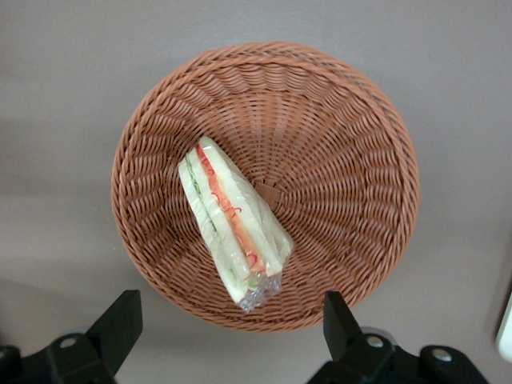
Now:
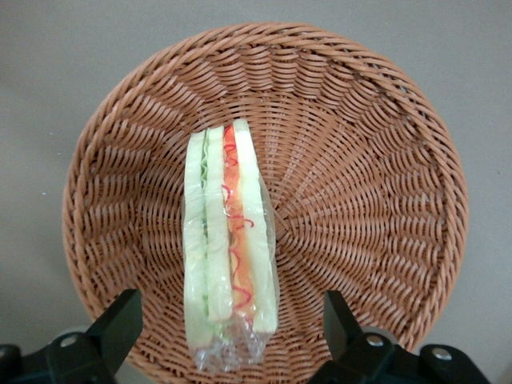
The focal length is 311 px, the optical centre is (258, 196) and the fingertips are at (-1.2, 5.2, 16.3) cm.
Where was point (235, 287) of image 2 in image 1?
[246, 255]
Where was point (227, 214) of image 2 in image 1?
[222, 210]
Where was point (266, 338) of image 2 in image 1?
[277, 277]
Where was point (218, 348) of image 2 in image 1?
[252, 295]
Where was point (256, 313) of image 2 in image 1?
[264, 265]
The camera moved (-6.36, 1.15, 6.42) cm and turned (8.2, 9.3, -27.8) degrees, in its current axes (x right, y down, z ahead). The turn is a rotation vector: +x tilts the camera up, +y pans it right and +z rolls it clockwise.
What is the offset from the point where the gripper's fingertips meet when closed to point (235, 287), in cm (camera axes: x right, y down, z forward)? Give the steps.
Match in image 1: (246, 255)
Lens distortion: small
With the camera's turn undone = (246, 255) rotated by (-8.2, -9.3, 27.8) degrees = (156, 277)
Parallax in x = 156 - 235 = -79 px
Pixels from centre = 156 - 258 = -102 px
Depth = (focal length * move right - pixels from centre * move ahead) / parallax = (311 * (-6.36) - (-102) * 6.42) / (-79) = (-1977.96 - (-654.84)) / (-79) = -1323.12 / (-79) = 16.7 cm
Right of the camera = (x - centre x) * depth / focal length = (235 - 258) * 16.7 / 311 = -1.2 cm
Down from the camera = (y - centre y) * depth / focal length = (287 - 196) * 16.7 / 311 = 4.9 cm
From the fingertips = (right, down, depth) - fingertips = (-1.2, 4.9, 16.7) - (-1.2, 5.2, 16.3) = (0.0, -0.3, 0.4) cm
Between the fingers? yes
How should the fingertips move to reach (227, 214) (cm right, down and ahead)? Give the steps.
Match in image 1: (222, 210)
Lens distortion: small
With the camera's turn undone = (222, 210) rotated by (-8.2, -9.3, 27.8) degrees = (157, 223)
Parallax in x = 157 - 227 = -70 px
Pixels from centre = 157 - 258 = -101 px
Depth = (focal length * move right - pixels from centre * move ahead) / parallax = (311 * (-6.36) - (-101) * 6.42) / (-70) = (-1977.96 - (-648.42)) / (-70) = -1329.54 / (-70) = 19.0 cm
Right of the camera = (x - centre x) * depth / focal length = (227 - 258) * 19.0 / 311 = -1.9 cm
Down from the camera = (y - centre y) * depth / focal length = (214 - 196) * 19.0 / 311 = 1.1 cm
From the fingertips = (right, down, depth) - fingertips = (-1.9, 1.1, 19.0) - (-1.2, 5.2, 16.3) = (-0.7, -4.1, 2.7) cm
Between the fingers? no
